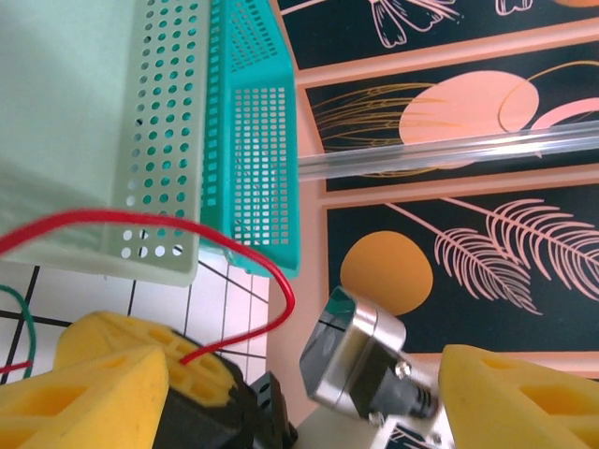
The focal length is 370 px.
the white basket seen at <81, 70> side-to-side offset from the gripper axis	left 18 cm
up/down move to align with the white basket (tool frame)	up 5 cm
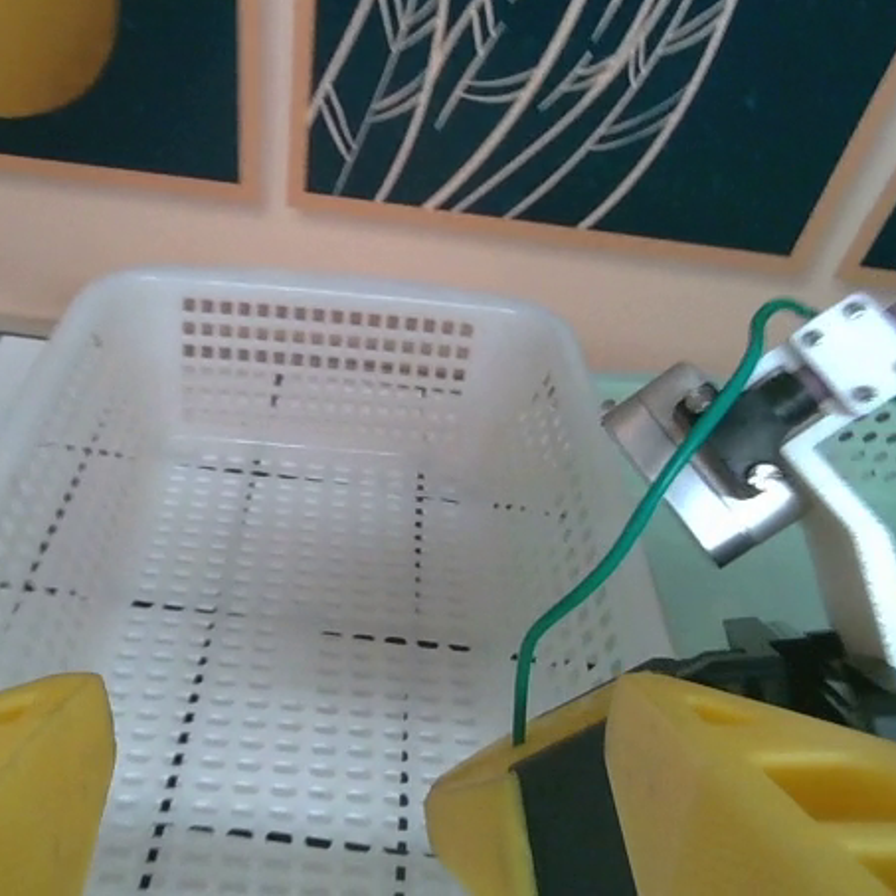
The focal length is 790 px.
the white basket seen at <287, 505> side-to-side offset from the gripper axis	left 4 cm
